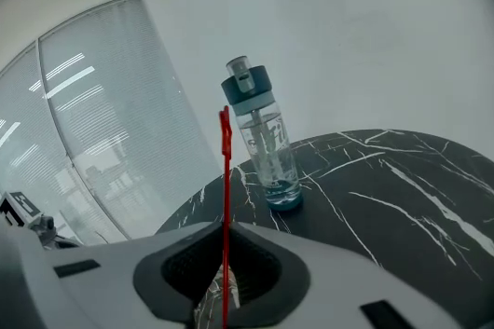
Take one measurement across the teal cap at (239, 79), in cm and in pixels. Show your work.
Real size ~ 6.2 cm
Opposite edges: (222, 86), (265, 69)
Size in pixels = sqrt((265 - 222)**2 + (86 - 69)**2) = 46 px
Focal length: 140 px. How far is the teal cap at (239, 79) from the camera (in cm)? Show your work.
Distance = focal length * real size / size in pixels = 140 * 6.2 / 46 = 18.9 cm
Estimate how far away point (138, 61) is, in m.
0.929
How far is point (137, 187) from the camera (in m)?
1.040
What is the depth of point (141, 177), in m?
1.048
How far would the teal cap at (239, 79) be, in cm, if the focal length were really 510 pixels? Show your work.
Distance = focal length * real size / size in pixels = 510 * 6.2 / 46 = 68.7 cm
